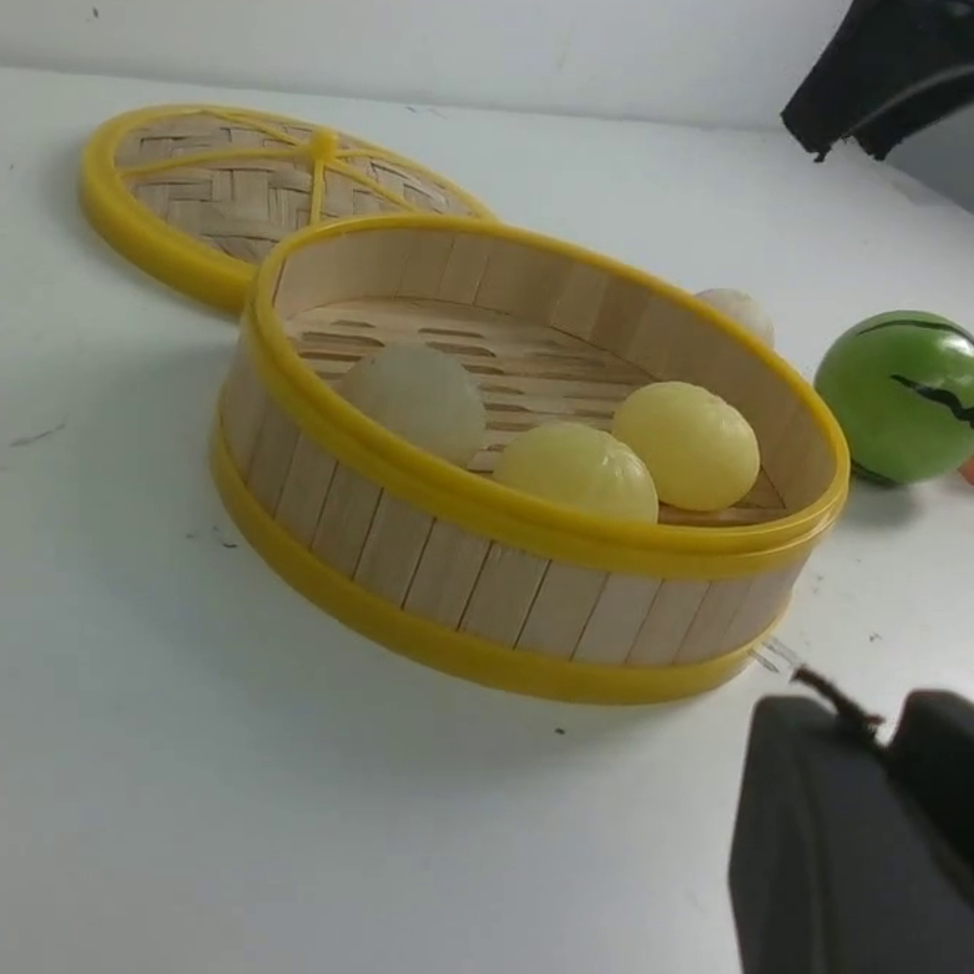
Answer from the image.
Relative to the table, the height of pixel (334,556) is 1.9 centimeters.
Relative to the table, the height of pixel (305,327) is 3.2 centimeters.
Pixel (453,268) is 4.5 centimeters above the table.
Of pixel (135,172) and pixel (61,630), pixel (135,172) is higher.
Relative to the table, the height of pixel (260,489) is 1.9 centimeters.
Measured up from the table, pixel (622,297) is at 5.5 centimeters.
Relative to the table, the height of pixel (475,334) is 2.7 centimeters.
